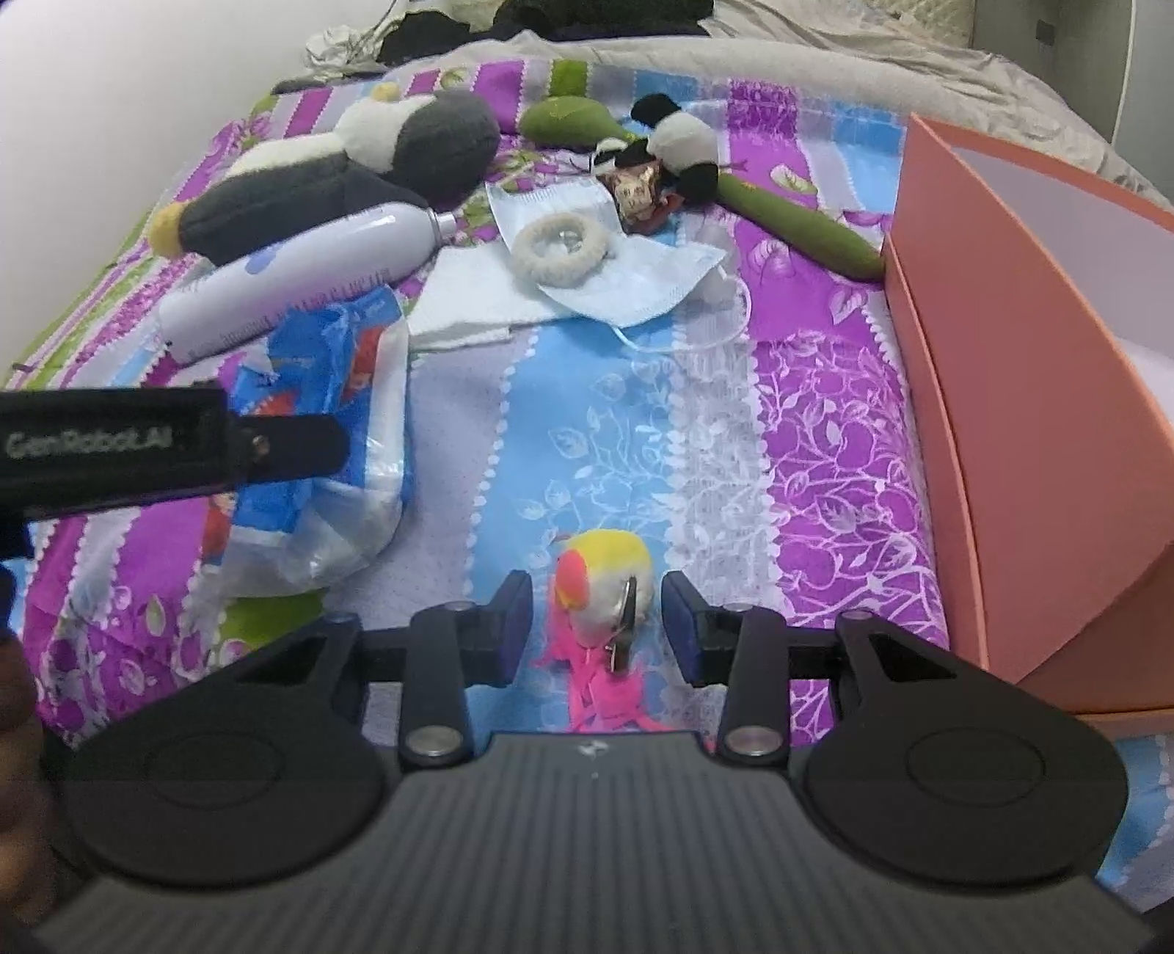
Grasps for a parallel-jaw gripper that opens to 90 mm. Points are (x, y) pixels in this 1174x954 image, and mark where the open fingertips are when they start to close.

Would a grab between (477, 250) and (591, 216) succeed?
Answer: No

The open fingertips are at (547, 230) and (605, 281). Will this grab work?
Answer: Yes

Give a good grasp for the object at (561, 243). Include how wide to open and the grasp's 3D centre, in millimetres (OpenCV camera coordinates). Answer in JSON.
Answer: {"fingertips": [[500, 277], [620, 236]], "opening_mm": 85, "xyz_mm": [-20, -129, 327]}

